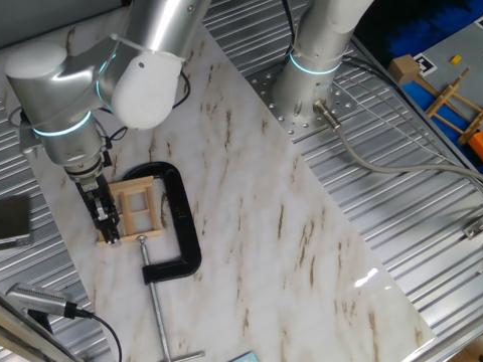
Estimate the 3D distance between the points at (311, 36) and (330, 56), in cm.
6.9
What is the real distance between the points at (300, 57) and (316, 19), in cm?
11.4
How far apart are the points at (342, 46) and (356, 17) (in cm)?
8.2
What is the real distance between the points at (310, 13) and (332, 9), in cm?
7.7
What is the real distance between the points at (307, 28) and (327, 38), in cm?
4.9
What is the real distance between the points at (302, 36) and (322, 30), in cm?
5.9
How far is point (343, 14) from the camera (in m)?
0.911
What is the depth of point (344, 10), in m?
0.899
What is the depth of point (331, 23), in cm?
94.1
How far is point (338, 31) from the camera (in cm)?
96.2
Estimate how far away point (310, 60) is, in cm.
104.7
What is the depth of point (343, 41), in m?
1.000
